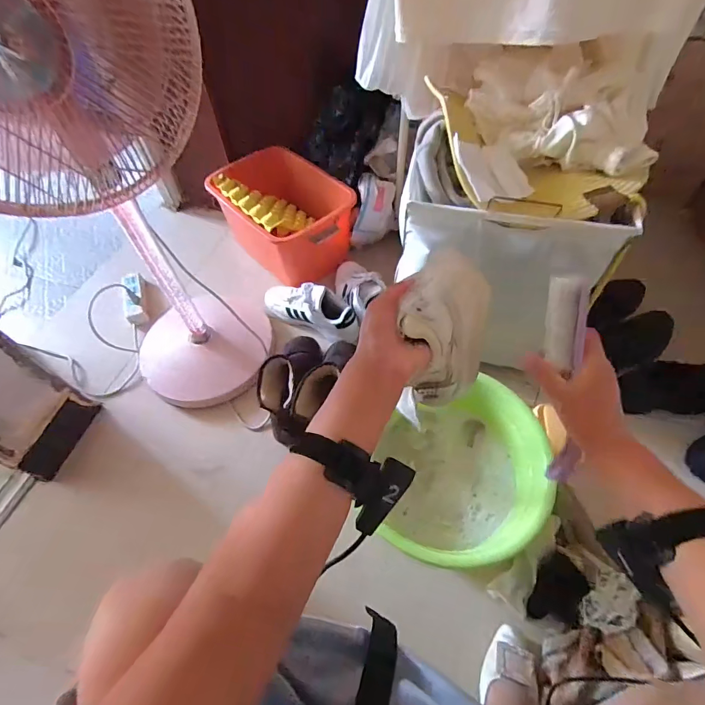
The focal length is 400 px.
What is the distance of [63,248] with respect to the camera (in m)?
1.256

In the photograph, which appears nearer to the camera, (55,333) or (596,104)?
(596,104)

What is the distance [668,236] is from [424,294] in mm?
1417

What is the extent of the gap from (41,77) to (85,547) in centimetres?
93.4

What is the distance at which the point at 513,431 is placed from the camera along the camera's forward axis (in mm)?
783

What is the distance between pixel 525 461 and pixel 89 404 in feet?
3.197

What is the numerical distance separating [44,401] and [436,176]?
2.893 ft

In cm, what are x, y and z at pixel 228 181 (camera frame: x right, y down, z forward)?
(-34.0, -46.7, 108.7)

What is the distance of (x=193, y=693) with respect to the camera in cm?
22.8

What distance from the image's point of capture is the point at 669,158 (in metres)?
1.297

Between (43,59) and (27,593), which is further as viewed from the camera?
(27,593)

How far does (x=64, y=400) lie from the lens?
862 mm

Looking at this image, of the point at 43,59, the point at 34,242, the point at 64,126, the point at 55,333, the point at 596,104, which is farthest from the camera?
the point at 34,242

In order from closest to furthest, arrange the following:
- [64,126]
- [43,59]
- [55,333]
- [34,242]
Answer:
1. [43,59]
2. [64,126]
3. [55,333]
4. [34,242]

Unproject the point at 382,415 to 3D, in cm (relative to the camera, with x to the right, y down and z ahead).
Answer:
(2.9, 6.0, 37.9)

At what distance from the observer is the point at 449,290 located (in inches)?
15.39

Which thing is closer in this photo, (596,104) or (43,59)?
(43,59)

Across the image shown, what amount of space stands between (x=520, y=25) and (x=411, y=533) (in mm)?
843

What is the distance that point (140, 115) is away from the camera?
47.3 cm

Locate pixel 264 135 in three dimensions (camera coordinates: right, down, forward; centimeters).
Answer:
(-30.3, -75.2, 137.6)

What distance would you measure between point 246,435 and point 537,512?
611 mm

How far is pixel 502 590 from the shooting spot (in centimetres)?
69.8

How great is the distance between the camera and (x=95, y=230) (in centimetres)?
124.2
